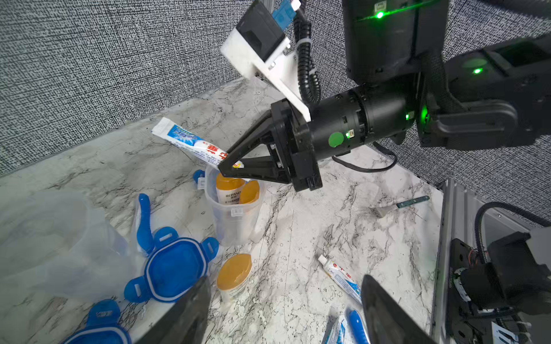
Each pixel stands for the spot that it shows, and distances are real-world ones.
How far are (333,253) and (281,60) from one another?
12.58 inches

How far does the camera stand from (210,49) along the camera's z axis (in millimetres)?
546

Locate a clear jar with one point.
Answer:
(235, 220)

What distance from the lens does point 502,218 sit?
0.508 meters

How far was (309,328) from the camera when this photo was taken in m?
0.282

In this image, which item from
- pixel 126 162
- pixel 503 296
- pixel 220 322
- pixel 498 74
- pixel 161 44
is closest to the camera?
pixel 498 74

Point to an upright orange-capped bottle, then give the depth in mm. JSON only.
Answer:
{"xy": [234, 273], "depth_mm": 198}

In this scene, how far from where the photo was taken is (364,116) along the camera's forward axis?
0.167 m

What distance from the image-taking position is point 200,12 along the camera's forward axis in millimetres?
475

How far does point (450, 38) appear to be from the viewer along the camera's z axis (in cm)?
42.1

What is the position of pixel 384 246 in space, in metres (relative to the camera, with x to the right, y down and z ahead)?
(0.206, 0.134, 0.387)

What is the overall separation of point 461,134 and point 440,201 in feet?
1.520

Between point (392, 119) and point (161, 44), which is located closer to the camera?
point (392, 119)

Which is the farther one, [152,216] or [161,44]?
[161,44]

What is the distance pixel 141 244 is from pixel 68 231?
114mm

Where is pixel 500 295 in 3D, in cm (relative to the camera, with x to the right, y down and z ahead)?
(33.3, 17.1, 29.1)

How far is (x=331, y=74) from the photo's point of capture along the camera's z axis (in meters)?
0.598

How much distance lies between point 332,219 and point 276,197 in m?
0.121

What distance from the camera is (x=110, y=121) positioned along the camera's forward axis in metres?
0.430

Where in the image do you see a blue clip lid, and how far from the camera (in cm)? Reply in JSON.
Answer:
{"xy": [174, 268], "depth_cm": 28.8}
